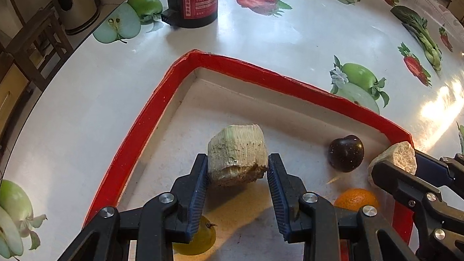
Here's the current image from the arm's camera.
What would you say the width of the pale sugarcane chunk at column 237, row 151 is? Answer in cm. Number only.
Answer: 3.2
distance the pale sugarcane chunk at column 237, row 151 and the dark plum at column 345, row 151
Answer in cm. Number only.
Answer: 7.8
